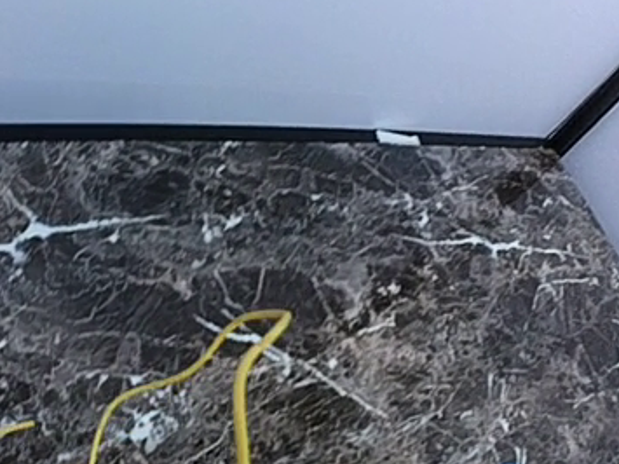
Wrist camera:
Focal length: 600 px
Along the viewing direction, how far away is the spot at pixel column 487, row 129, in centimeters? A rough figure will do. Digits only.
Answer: 82
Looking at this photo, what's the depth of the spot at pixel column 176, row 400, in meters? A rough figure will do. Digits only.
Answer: 0.38
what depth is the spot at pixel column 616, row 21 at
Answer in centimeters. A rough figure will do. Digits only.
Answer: 70
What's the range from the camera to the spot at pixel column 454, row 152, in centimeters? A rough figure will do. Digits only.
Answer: 71
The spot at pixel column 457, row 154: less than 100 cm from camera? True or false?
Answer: true
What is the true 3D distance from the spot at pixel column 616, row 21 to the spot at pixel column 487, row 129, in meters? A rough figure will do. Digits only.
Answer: 0.24
